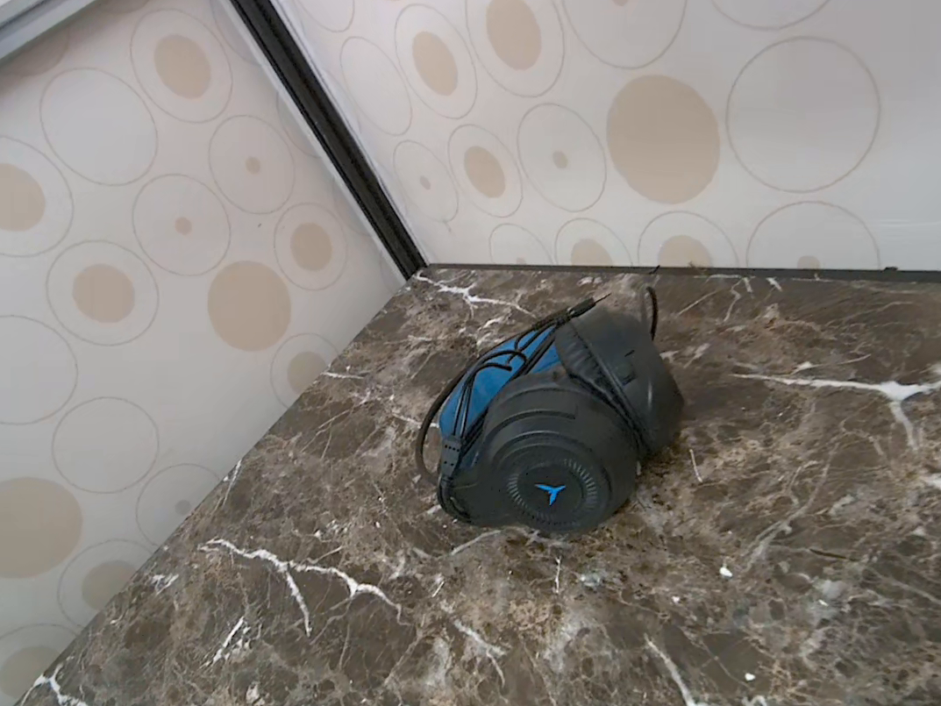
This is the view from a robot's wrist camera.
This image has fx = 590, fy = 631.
Planning a pinch grasp: is the black headphones narrower than the 27 centimeters finger gap? (Y/N)

Y

